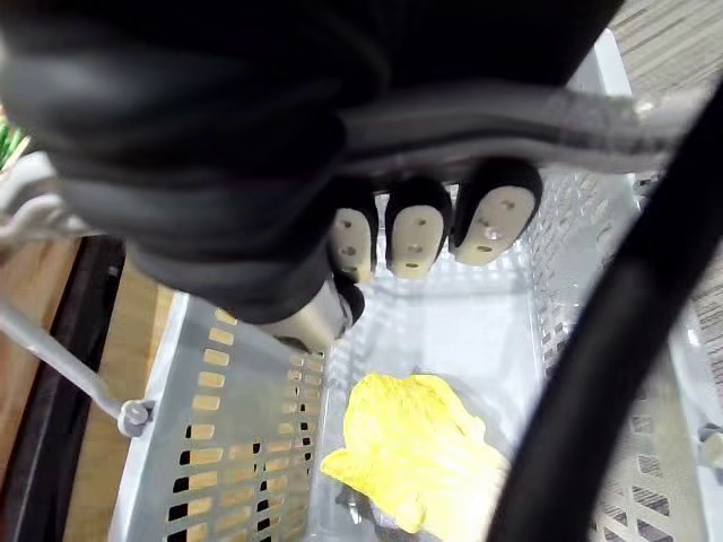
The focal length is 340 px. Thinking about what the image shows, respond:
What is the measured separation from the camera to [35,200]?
0.102m

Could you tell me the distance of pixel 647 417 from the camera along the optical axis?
13.7cm

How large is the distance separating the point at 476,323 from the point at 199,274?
0.947 feet

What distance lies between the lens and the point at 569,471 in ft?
0.251

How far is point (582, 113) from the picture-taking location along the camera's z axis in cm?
6.7

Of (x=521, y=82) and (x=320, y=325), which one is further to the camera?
(x=320, y=325)

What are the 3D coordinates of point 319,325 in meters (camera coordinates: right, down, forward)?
(-0.009, 0.012, 0.095)

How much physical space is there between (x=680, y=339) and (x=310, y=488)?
0.290m

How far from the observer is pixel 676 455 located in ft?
0.399

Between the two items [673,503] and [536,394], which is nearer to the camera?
[673,503]

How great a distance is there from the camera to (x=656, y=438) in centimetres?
13.3

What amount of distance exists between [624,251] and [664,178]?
0.048ft

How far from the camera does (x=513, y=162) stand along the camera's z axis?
0.077m

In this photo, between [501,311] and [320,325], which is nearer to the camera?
[320,325]

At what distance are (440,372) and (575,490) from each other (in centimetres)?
23.0

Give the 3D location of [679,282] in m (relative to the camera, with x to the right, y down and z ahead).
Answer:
(0.063, 0.000, 0.065)

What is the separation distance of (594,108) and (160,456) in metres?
0.223

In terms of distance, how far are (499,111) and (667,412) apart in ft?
0.434

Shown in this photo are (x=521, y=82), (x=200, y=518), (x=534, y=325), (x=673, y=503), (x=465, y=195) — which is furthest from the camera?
(x=534, y=325)

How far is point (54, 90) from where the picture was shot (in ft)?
0.139

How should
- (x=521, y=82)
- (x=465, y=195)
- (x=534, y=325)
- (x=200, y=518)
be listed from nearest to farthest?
(x=521, y=82), (x=465, y=195), (x=200, y=518), (x=534, y=325)

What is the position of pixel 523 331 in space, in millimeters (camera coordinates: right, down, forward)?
(149, 41, 297)

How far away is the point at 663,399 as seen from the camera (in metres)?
0.124
